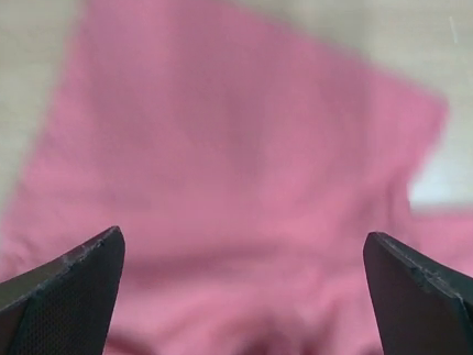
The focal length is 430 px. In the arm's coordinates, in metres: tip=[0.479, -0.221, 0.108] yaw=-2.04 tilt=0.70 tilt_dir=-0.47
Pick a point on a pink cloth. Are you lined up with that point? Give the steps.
Pink cloth: at (245, 150)
Where the gripper would land if it went straight down: (248, 190)
Offset right in the image: about -0.002 m
Offset up in the image: about 0.021 m
Image right, in the arm's axes = (cos(yaw), sin(yaw)) = (cos(-2.04), sin(-2.04)) = (-0.452, -0.892)
Image up, in the arm's axes = (-sin(yaw), cos(yaw)) = (0.892, -0.452)
Move = offset right * image right + offset up * image up = -0.002 * (-0.452, -0.892) + 0.021 * (0.892, -0.452) = (0.020, -0.008) m
Goal = tip + move = (0.479, -0.221) + (0.020, -0.008) = (0.499, -0.229) m
Length of the move = sqrt(0.020^2 + (-0.008)^2) = 0.022 m
Lined up (within 0.02 m)? 0.022 >= 0.02, so no
